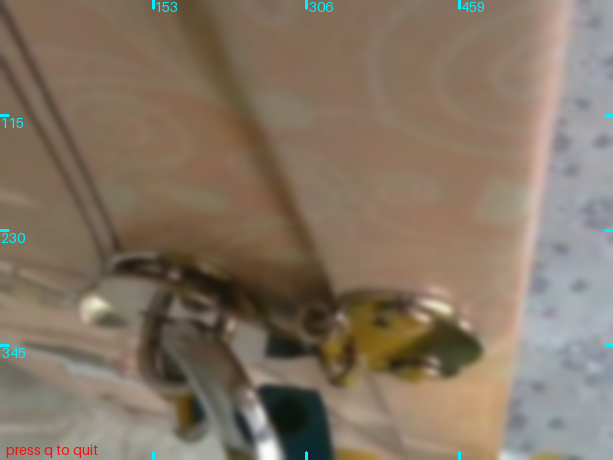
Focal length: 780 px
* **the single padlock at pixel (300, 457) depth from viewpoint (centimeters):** 8.1
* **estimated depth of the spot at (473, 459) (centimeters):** 14.5
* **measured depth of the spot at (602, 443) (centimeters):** 64.8
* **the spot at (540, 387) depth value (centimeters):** 65.7
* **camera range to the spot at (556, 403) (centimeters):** 65.5
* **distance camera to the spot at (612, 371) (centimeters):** 64.0
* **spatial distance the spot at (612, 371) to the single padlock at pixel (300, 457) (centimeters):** 61.7
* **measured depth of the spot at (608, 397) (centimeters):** 64.3
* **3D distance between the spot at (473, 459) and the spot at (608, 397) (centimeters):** 54.9
